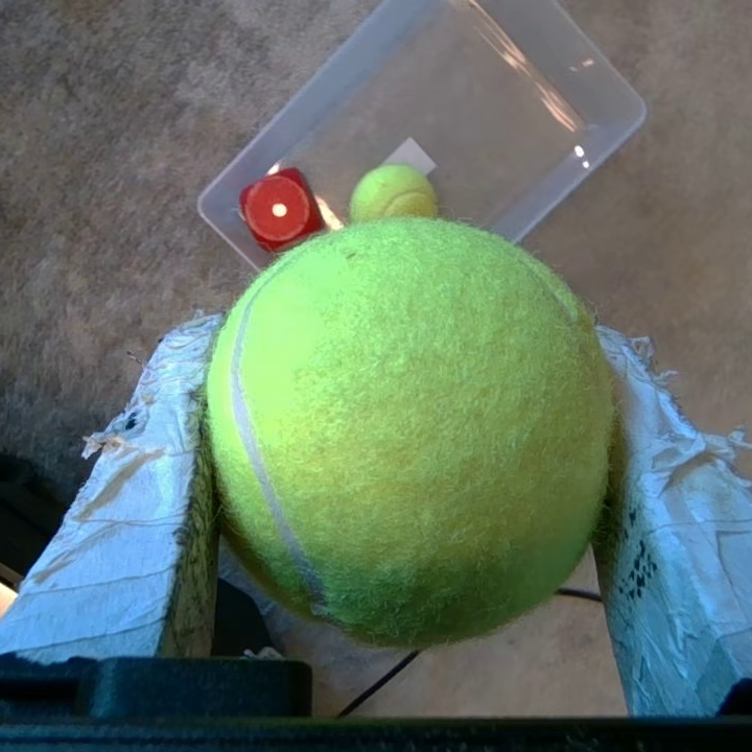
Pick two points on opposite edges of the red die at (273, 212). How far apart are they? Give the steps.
True size ≈ 5.2 cm
Opposite edges: (247, 226), (311, 194)
Size in the image = √((311 − 247)² + (226 − 194)²) = 72 px
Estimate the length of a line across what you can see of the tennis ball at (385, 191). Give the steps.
True size ≈ 5.7 cm
Opposite edges: (352, 194), (433, 188)
Size in the image = √((433 − 352)² + (194 − 188)²) = 81 px
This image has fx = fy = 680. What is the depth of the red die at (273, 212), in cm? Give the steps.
Distance = focal length × true size / size in the image = 680 × 5.2 / 72 = 49.1 cm
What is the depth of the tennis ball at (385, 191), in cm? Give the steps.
Distance = focal length × true size / size in the image = 680 × 5.7 / 81 = 47.9 cm
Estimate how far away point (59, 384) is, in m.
0.571
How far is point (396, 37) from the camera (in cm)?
51.1
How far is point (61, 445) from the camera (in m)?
0.582
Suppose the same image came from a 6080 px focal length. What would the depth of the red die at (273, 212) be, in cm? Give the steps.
Distance = focal length × true size / size in the image = 6080 × 5.2 / 72 = 439.1 cm
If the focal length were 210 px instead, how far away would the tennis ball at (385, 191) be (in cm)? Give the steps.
Distance = focal length × true size / size in the image = 210 × 5.7 / 81 = 14.8 cm
